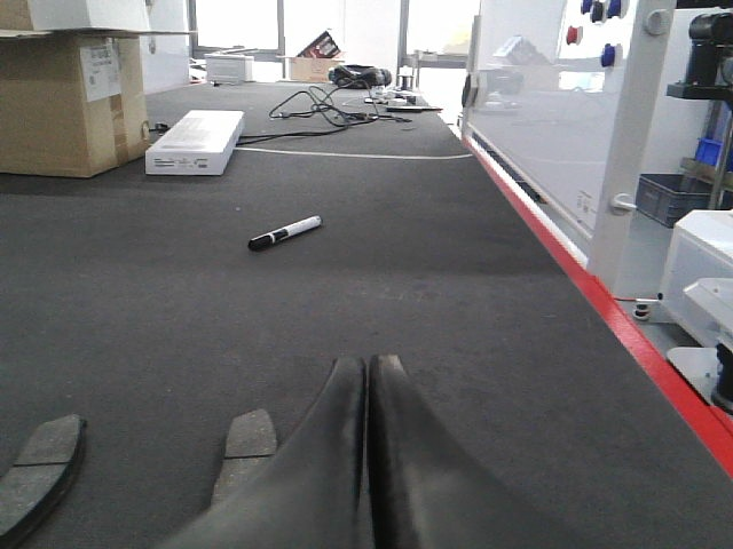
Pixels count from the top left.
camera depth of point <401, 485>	77 mm
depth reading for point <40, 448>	363 mm
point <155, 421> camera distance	407 mm
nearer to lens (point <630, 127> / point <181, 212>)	Point <630, 127>
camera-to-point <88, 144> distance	1012 mm
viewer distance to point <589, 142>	759 mm
